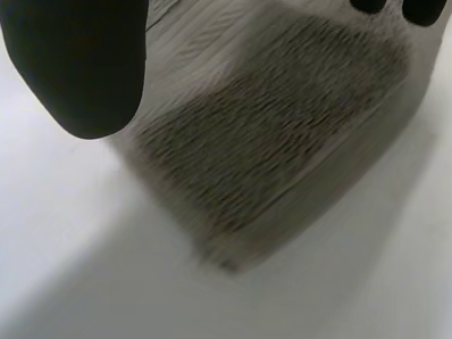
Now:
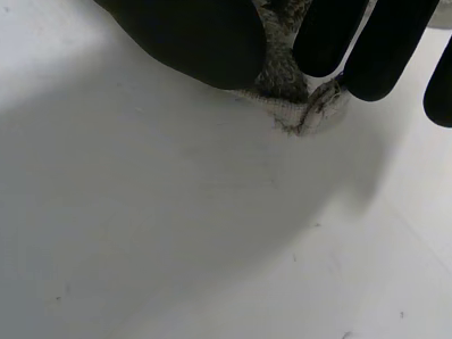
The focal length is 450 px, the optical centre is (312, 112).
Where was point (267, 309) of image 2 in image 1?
[418, 300]
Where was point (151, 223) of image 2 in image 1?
[319, 251]
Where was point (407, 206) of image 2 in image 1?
out of view
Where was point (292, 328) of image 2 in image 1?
[440, 311]
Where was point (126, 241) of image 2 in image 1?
[307, 268]
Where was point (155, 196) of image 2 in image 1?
[315, 230]
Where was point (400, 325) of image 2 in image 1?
out of view
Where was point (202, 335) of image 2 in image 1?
[378, 327]
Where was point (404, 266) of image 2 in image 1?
out of view
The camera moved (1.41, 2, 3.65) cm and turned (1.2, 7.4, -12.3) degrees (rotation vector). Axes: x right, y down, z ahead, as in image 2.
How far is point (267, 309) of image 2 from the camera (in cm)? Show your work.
Match in image 1: (418, 300)
Lens distortion: small
With the camera's turn undone = (418, 300) rotated by (-1.2, -7.4, 12.3) degrees = (316, 320)
Parallax in x = 316 - 267 = 49 px
Pixels from centre = 316 - 312 = 4 px
Depth = (focal length · move right - pixels from centre · move ahead) / parallax = (450 · 1.41 - 4 · 3.65) / 49 = (634.5 - 14.6) / 49 = 619.9 / 49 = 12.7 cm
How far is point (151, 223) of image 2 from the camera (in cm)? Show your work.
Match in image 1: (319, 251)
Lens distortion: small
With the camera's turn undone = (319, 251) rotated by (-1.2, -7.4, 12.3) degrees = (230, 255)
Parallax in x = 230 - 151 = 79 px
Pixels from centre = 230 - 312 = -82 px
Depth = (focal length · move right - pixels from centre · move ahead) / parallax = (450 · 1.41 - (-82) · 3.65) / 79 = (634.5 - (-299.3)) / 79 = 933.8 / 79 = 11.8 cm
